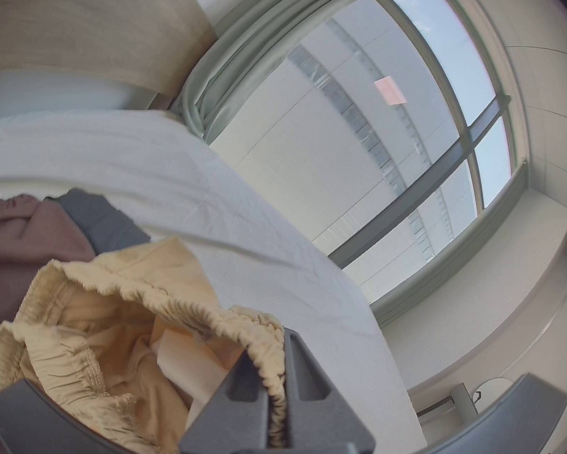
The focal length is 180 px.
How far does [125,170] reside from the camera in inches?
12.47

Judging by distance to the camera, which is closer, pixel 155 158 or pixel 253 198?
pixel 155 158

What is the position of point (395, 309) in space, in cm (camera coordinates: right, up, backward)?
(119.8, -85.9, -166.3)

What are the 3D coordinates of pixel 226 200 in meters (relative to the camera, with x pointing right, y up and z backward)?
(-0.203, 0.095, -0.633)

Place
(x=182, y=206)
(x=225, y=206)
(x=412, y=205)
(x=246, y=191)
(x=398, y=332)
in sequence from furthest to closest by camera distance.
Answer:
1. (x=398, y=332)
2. (x=412, y=205)
3. (x=246, y=191)
4. (x=225, y=206)
5. (x=182, y=206)

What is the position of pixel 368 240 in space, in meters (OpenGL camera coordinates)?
(0.677, -0.104, -1.389)

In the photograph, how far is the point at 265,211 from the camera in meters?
0.918

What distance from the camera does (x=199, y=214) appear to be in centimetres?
44.7

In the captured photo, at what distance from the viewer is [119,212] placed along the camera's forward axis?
209 millimetres

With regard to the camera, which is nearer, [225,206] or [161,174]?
[161,174]

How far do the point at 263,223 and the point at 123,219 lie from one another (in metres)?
0.578

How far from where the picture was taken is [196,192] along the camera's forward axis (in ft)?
1.663

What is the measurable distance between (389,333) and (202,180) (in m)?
2.317

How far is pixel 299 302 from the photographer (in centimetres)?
54.1

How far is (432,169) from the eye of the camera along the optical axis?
4.139 feet

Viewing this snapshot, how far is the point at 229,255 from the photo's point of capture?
1.425 ft

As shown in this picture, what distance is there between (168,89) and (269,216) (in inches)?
32.03

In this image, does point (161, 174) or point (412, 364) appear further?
point (412, 364)

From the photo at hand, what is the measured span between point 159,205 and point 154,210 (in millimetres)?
26

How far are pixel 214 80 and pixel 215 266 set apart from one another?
910mm

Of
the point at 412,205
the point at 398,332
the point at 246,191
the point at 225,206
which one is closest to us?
the point at 225,206

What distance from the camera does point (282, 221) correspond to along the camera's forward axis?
1024 millimetres

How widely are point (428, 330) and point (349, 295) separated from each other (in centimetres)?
131.7
